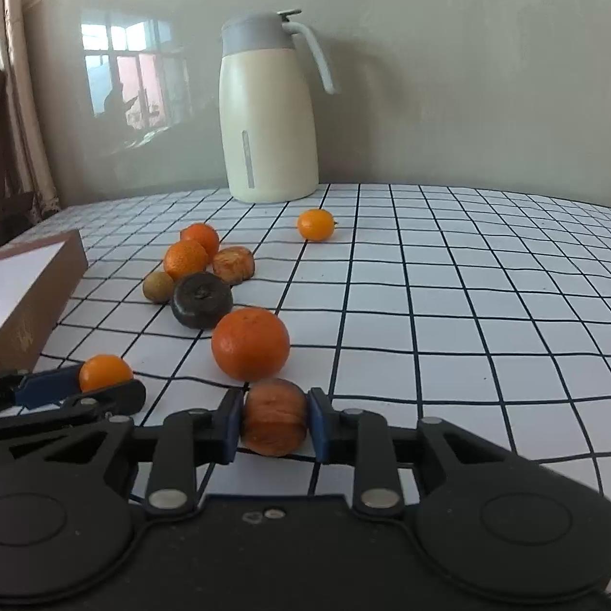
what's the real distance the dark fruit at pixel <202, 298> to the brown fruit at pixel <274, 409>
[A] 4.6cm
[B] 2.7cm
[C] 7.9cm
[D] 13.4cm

[D] 13.4cm

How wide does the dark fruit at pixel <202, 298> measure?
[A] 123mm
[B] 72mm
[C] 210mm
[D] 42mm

[D] 42mm

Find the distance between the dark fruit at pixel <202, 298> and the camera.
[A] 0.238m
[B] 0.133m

[A] 0.238m

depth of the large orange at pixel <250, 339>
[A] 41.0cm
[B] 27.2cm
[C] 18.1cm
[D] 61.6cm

[C] 18.1cm

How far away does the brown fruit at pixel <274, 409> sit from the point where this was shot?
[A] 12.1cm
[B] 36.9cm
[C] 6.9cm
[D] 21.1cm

[A] 12.1cm

